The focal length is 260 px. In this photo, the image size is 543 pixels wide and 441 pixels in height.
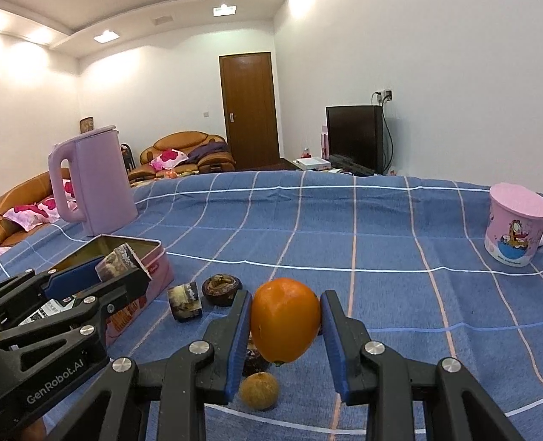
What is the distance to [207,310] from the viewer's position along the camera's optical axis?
243mm

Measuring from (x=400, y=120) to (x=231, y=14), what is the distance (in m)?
3.60

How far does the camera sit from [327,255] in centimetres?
31.5

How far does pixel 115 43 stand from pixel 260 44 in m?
2.59

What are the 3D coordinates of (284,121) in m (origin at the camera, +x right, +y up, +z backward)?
(0.200, 1.616, -4.068)

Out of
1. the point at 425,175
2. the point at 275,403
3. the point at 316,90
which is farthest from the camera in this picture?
the point at 316,90

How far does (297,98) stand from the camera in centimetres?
321.2

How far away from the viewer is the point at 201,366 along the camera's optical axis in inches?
2.77

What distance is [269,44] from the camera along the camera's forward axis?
376.2 cm

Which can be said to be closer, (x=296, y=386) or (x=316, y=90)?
(x=296, y=386)

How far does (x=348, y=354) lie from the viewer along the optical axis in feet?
0.24

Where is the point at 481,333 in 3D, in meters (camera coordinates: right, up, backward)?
(0.181, -0.097, -0.156)

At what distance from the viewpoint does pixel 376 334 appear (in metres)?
0.19

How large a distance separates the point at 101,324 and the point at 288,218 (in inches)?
13.26

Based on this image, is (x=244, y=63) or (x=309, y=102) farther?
(x=244, y=63)

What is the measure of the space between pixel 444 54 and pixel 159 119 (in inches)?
161.30

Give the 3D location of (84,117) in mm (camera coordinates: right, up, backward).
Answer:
(-3303, 1834, -3477)

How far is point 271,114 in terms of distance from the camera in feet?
13.89

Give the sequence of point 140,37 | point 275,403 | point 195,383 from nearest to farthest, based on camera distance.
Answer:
point 195,383 → point 275,403 → point 140,37

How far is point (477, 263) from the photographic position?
0.25 m

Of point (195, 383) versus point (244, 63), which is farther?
point (244, 63)

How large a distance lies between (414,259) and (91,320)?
1.038 ft

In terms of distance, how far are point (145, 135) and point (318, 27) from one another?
10.348 ft
